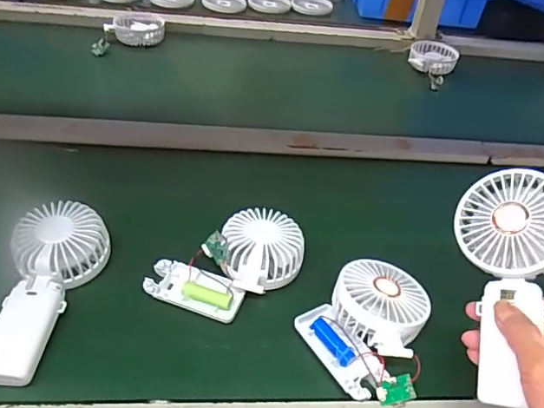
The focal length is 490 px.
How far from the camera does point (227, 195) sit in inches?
26.68

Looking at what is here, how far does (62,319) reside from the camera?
0.453 m

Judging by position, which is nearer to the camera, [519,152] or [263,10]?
[519,152]

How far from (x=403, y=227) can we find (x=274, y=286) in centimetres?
29.8

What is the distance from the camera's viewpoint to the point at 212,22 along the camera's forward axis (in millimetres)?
959

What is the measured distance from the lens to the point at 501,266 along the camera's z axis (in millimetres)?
381

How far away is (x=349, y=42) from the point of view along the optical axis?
3.283 ft

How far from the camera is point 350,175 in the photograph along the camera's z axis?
70.1 cm

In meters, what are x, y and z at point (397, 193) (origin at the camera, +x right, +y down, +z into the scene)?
(0.184, -0.016, 0.710)

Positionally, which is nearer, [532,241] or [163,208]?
[532,241]

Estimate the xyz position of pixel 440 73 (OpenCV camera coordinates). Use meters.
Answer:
(0.313, -0.242, 0.904)

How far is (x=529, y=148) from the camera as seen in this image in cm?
71.6

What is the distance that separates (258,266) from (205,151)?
0.257 m

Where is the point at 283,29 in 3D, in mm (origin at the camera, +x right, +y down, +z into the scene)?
(23, -353, 1000)

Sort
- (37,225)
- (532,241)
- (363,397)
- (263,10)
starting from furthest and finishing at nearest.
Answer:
(263,10)
(37,225)
(363,397)
(532,241)

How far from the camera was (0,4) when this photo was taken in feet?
3.042

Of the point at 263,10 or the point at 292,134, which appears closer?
the point at 292,134

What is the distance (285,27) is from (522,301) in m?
0.787

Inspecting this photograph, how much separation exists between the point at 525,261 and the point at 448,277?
0.337 meters

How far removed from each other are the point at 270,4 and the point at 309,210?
54.6cm

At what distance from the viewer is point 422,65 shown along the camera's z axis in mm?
894

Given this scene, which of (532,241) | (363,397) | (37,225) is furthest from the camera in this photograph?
(37,225)

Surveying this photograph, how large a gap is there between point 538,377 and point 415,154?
0.430 m
